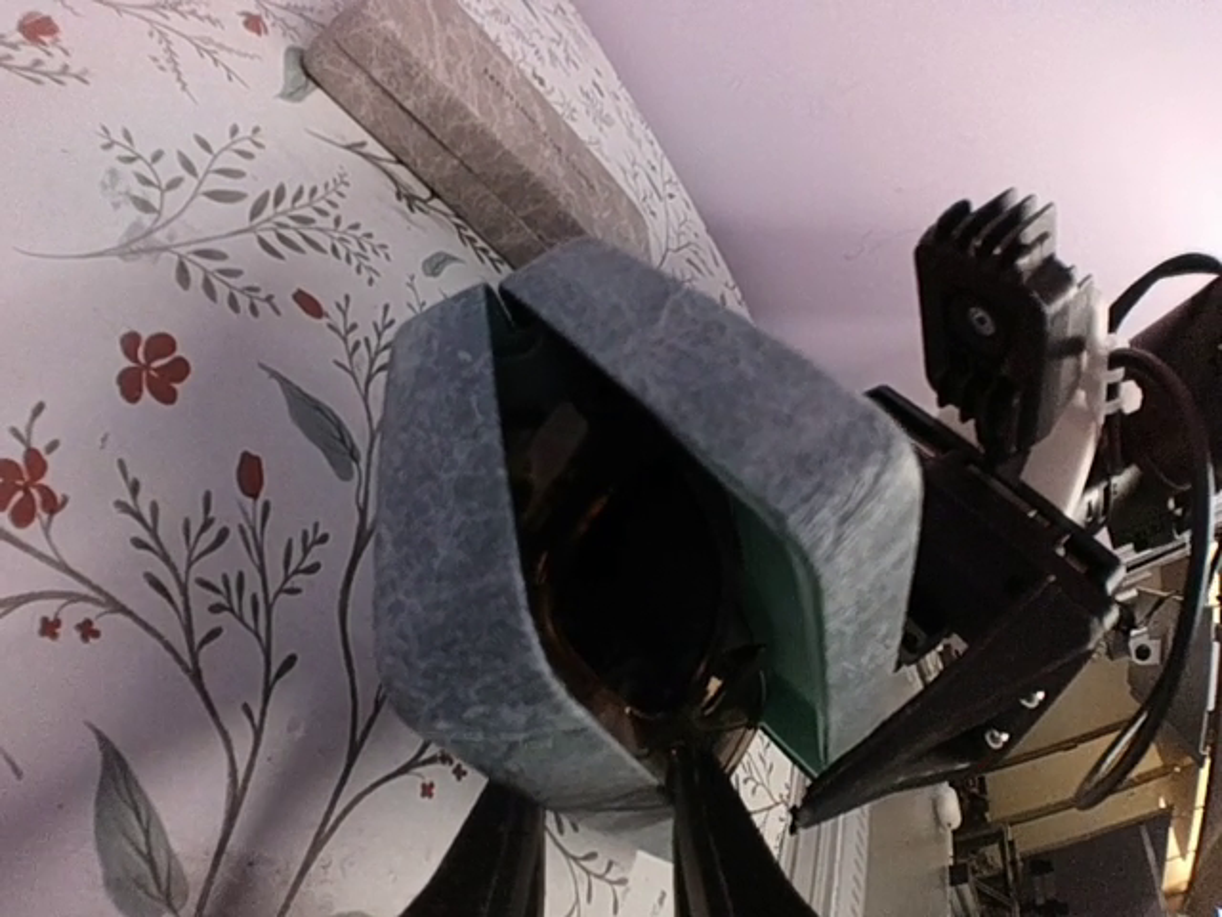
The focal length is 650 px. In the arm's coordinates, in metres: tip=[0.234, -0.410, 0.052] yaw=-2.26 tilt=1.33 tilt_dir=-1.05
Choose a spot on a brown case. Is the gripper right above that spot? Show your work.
Brown case: at (413, 67)
Where the gripper would land: (403, 795)
Gap right in the picture ≈ -0.073 m
Gap up in the picture ≈ 0.177 m
Picture right, in the arm's axes = (cos(yaw), sin(yaw)) = (cos(-2.26), sin(-2.26)) = (-0.636, -0.772)
Picture up, in the arm's axes = (-sin(yaw), cos(yaw)) = (0.772, -0.636)
Move = gap right * picture right + gap up * picture up = -0.073 * (-0.636, -0.772) + 0.177 * (0.772, -0.636) = (0.183, -0.056) m
Target = tip + move = (0.234, -0.410) + (0.183, -0.056) = (0.417, -0.466) m
Distance to move = sqrt(0.183^2 + (-0.056)^2) = 0.191 m
Lined up (within 0.02 m)? 0.191 >= 0.02, so no
